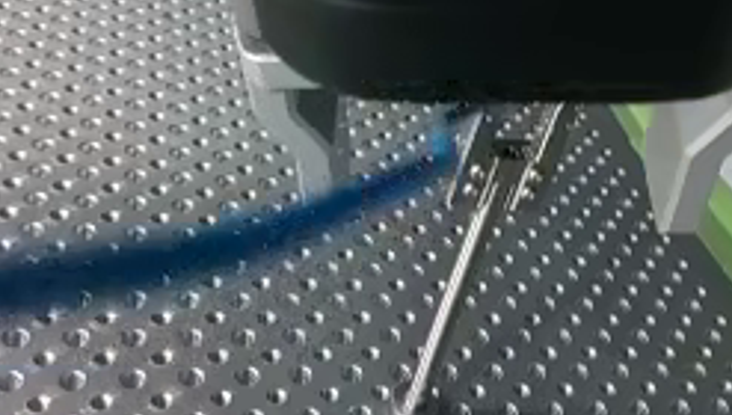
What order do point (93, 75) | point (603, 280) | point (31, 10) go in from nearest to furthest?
1. point (603, 280)
2. point (93, 75)
3. point (31, 10)

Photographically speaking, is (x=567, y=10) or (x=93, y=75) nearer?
(x=567, y=10)

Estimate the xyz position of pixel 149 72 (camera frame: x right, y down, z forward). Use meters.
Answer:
(-0.116, -0.073, 0.493)

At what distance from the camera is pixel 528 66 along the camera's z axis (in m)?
0.089

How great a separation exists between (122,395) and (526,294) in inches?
7.17

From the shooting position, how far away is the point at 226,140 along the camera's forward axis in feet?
1.501

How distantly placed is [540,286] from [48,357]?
8.39 inches

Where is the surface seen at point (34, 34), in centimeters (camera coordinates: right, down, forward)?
(-17.8, -9.4, 49.8)

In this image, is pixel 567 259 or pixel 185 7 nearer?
pixel 567 259

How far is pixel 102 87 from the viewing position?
47.2cm

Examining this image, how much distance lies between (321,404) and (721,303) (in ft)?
0.720

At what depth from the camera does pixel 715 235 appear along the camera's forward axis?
1.600ft

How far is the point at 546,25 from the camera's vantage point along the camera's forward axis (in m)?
0.086

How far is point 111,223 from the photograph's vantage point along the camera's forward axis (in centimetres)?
39.2

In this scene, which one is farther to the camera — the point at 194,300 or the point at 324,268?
the point at 324,268

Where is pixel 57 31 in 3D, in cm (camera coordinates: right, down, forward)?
(-16.8, -9.7, 50.5)

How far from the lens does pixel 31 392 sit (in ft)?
1.041

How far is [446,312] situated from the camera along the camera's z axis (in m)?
0.307

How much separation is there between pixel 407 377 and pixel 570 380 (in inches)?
2.79

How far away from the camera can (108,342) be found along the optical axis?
341 millimetres

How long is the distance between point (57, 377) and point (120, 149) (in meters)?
0.140

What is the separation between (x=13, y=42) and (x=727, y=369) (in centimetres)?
39.3

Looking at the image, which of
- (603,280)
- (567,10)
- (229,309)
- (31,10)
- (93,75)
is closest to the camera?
(567,10)
